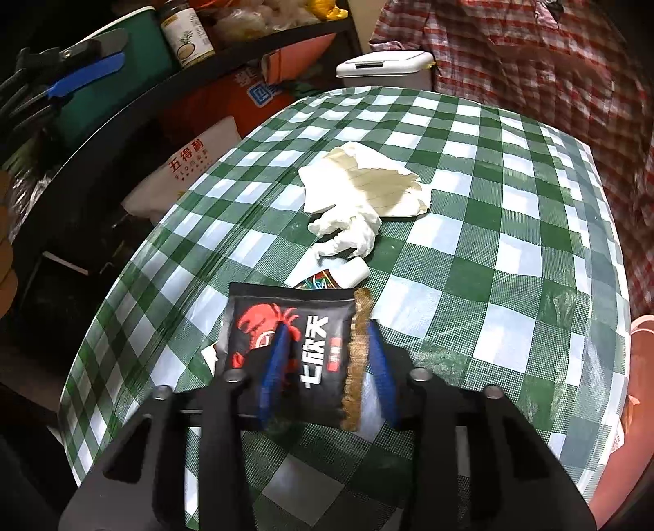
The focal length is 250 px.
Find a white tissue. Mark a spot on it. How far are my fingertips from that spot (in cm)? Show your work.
Where the fingertips would meet: at (329, 337), depth: about 12.9 cm
White tissue: at (359, 224), depth: about 14.5 cm
Ahead = object depth - fingertip depth = 14.5 - 12.9 = 1.6 cm
Right of the fingertips: about 1.8 cm
Down from the fingertips: about -6.2 cm
Total distance = sqrt(ahead^2 + right^2 + down^2) = sqrt(1.6^2 + 1.8^2 + (-6.2)^2) = 6.7 cm
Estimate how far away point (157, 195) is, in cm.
33.5
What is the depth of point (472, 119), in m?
0.230
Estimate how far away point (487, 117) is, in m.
0.227
